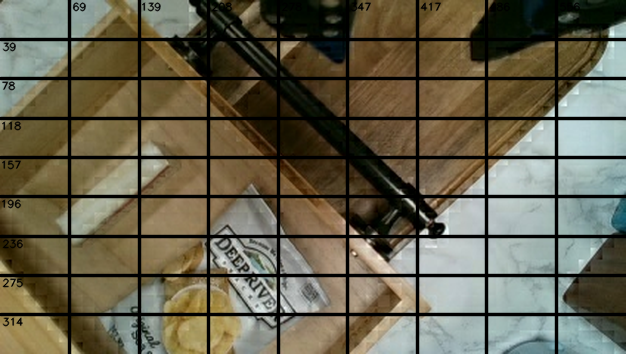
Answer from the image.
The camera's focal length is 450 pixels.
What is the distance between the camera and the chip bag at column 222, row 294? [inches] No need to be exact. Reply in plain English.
Looks like 16 inches.
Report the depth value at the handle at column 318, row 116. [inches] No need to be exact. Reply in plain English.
Maybe 15 inches.
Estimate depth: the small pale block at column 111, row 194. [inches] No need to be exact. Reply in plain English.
The small pale block at column 111, row 194 sits about 16 inches away.
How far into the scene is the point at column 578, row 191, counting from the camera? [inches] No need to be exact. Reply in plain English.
That's 17 inches.
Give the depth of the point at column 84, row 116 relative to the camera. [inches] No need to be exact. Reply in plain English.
The point at column 84, row 116 sits about 18 inches away.
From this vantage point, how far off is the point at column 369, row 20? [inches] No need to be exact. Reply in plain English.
Roughly 18 inches from the viewpoint.
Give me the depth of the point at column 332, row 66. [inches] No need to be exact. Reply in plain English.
Maybe 18 inches.
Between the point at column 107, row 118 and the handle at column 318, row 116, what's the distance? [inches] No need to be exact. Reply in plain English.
I get 9 inches.
